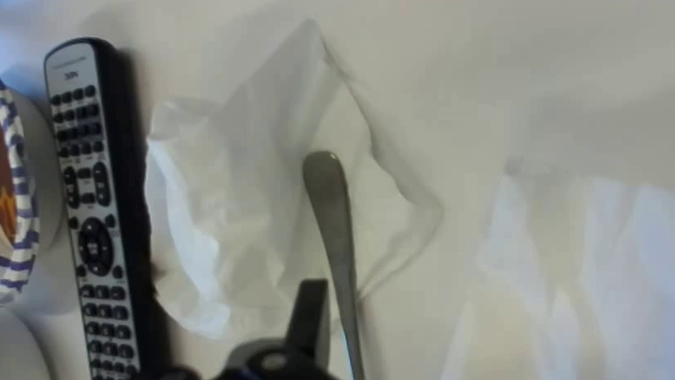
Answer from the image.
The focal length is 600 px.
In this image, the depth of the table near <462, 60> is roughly 20.3 centimetres.
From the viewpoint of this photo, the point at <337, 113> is 23.0 centimetres away.
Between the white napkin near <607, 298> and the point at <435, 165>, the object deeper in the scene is the point at <435, 165>.
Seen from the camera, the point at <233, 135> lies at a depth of 20.3 centimetres.
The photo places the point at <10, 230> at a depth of 37.5 centimetres.
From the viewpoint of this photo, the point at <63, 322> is 37.4 centimetres away.
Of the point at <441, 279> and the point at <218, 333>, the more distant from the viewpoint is the point at <218, 333>.
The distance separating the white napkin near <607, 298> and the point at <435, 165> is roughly 7.2 centimetres.
